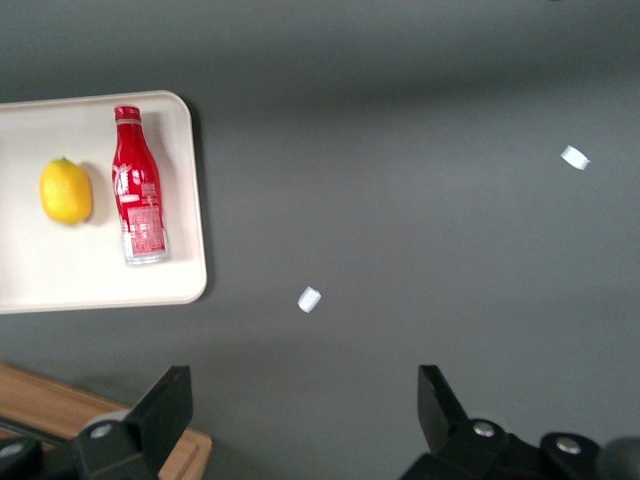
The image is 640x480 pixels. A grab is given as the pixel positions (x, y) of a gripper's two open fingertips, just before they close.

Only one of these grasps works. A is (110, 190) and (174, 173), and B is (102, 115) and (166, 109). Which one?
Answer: A

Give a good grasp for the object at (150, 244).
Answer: [[111, 197], [175, 189]]

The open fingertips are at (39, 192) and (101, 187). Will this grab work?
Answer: Yes

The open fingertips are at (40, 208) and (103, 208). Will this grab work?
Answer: Yes

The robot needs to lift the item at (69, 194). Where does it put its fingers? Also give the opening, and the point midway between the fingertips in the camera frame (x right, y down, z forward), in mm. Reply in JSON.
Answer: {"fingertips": [[69, 227], [71, 155]], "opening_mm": 90, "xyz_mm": [-322, -62, 483]}

